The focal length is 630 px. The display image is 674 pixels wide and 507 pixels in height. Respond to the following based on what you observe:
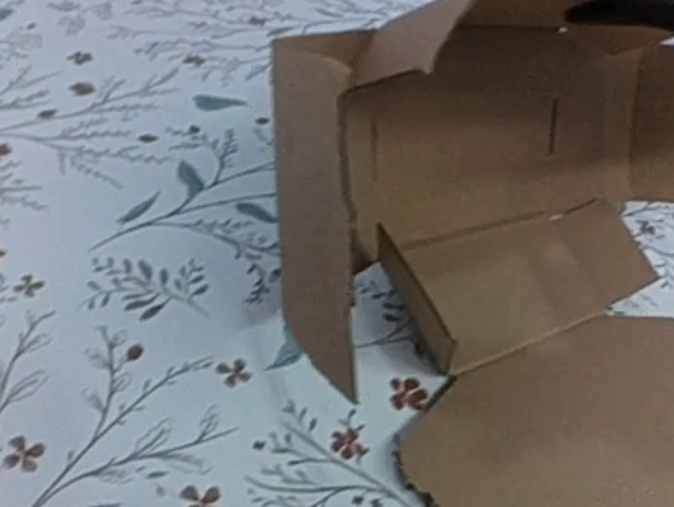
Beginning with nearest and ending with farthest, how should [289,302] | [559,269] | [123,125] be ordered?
[289,302] → [559,269] → [123,125]

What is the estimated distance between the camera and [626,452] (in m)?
0.246

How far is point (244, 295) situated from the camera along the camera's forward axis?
26.3 cm

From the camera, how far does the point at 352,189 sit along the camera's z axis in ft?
0.835

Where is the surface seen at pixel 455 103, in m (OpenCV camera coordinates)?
(0.050, -0.065, 0.263)

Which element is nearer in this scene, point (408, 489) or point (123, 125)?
point (408, 489)

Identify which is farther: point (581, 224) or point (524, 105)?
point (581, 224)

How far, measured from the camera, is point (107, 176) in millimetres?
297

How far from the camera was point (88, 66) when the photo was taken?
14.49 inches

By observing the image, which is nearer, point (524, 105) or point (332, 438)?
point (332, 438)

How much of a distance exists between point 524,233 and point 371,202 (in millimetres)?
91

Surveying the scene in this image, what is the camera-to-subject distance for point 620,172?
331 millimetres

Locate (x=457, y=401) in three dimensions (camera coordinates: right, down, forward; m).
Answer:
(0.048, 0.059, 0.247)

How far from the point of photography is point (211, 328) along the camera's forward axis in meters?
0.246

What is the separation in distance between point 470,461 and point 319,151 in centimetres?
13.0

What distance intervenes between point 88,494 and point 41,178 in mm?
165

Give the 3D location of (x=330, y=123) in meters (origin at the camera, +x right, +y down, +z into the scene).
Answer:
(-0.002, -0.035, 0.170)

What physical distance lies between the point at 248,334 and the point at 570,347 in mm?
151

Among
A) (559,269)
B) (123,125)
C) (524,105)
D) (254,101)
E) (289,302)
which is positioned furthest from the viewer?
(254,101)

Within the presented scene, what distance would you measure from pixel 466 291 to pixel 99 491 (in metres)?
0.172

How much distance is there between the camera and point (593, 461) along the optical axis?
239 mm

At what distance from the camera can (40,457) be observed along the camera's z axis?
18.9 cm

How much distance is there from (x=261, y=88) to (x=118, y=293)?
191 mm
